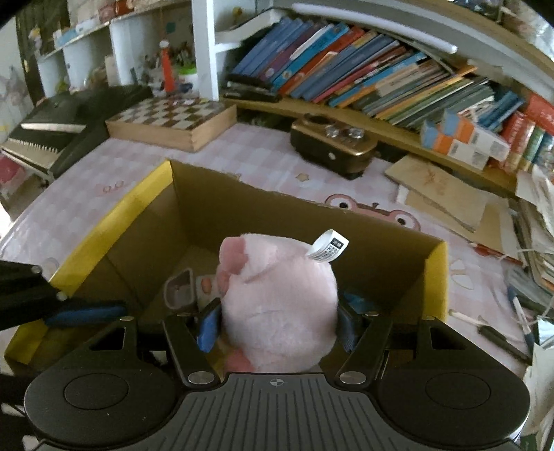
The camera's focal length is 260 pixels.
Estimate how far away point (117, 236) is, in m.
0.172
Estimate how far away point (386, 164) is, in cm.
41.9
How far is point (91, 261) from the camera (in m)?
0.152
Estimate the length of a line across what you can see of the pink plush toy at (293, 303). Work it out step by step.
True span ≈ 5.1 cm
Opposite edges: (221, 303), (337, 303)
Span in the image = 337 - 221 = 116 px
